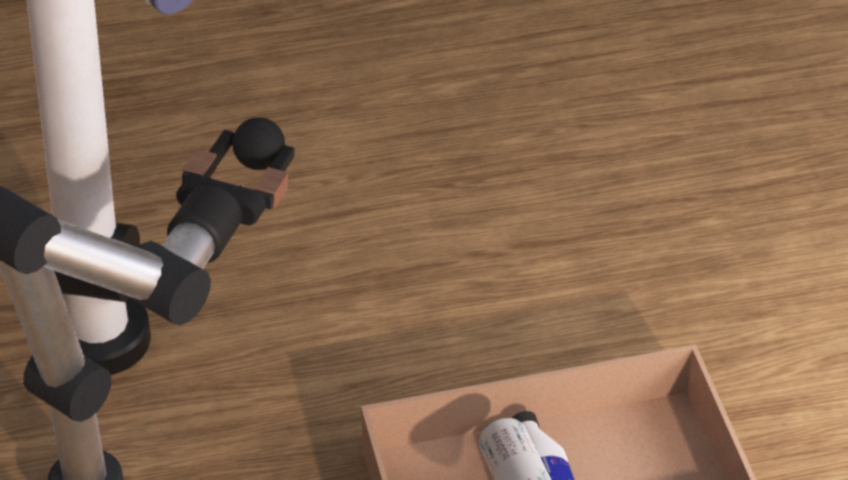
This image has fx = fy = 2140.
Let me know whether point [560, 418] is farther from the camera than 4 m.
Options: No | Yes
No
What distance is the ball at [257, 143] from the camera at?
Options: 1.09 m | 2.26 m
2.26 m
Which is at a greater distance from the camera, point [91, 308] or point [818, 116]?
Options: point [818, 116] | point [91, 308]
point [818, 116]
From where this photo was taken, how far away is point [788, 13]?
Options: 2.91 m | 6.86 m | 4.47 m
2.91 m
